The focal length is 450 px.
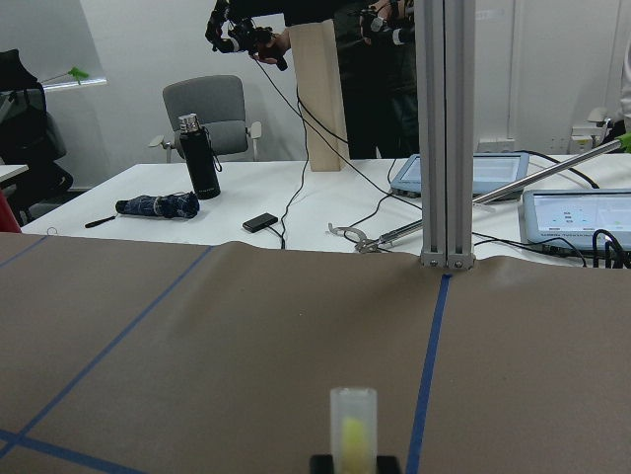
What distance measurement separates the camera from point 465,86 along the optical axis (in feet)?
1.658

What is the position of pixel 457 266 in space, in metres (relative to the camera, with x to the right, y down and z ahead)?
(0.193, 0.042, 0.616)

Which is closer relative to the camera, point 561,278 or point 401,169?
point 561,278

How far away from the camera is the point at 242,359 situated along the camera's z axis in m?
0.533

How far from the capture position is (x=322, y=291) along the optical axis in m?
0.629

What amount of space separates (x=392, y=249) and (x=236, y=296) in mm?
361

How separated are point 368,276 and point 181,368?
10.79 inches

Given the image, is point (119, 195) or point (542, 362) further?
point (119, 195)

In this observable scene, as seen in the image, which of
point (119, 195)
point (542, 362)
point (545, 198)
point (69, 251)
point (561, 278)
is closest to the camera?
point (542, 362)

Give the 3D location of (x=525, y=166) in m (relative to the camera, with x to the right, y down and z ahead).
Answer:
(0.491, -0.162, 1.067)

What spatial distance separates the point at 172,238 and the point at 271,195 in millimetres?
290

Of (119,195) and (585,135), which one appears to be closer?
(119,195)

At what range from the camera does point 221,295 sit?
65.7 cm

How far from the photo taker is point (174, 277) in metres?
0.722

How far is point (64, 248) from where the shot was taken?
88.1 cm

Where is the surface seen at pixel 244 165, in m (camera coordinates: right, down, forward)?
(-0.233, -0.227, 1.478)

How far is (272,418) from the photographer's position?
0.454 metres

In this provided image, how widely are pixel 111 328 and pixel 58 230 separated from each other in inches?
29.20

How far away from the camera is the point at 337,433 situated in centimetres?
14.2

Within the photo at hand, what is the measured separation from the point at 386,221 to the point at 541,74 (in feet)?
5.413

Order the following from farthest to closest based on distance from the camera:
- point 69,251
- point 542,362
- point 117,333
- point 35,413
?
point 69,251 > point 117,333 > point 35,413 > point 542,362

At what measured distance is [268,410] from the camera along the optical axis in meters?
0.463

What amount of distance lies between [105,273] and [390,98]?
3.529 ft
